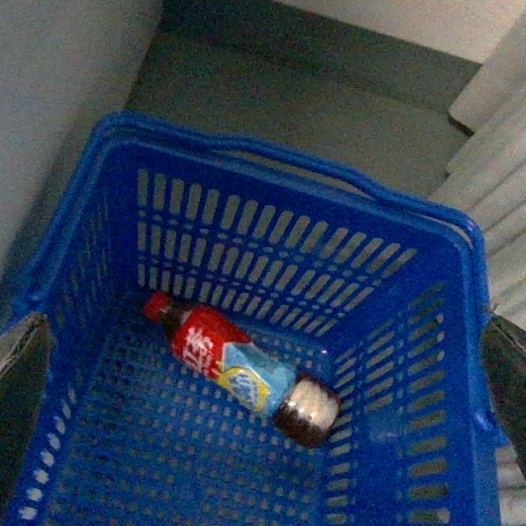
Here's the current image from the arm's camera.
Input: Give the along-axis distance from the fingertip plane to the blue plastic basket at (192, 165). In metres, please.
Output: 0.306 m.
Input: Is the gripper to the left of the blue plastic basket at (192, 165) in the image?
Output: No.
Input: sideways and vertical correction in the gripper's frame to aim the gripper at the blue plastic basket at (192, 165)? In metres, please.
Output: Left: 0.029 m, down: 0.104 m.
